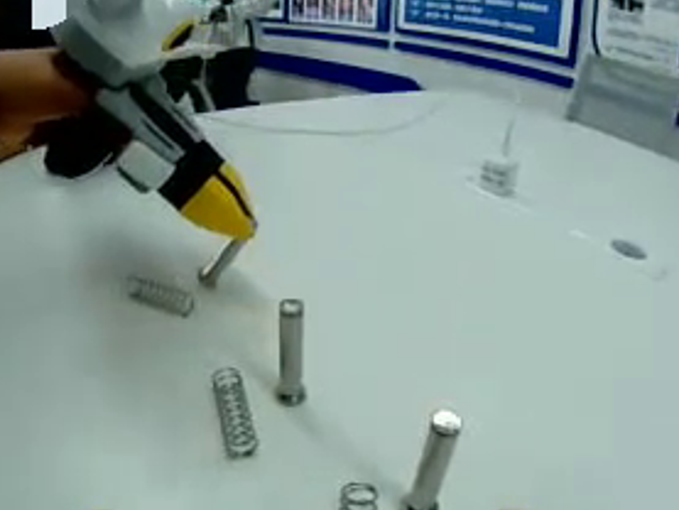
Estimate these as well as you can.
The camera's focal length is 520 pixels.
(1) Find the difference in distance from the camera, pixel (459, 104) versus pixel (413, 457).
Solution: roughly 836 millimeters
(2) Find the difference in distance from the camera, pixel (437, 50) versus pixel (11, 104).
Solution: roughly 2358 millimeters
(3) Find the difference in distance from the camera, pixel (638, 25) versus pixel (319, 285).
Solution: roughly 1332 millimeters
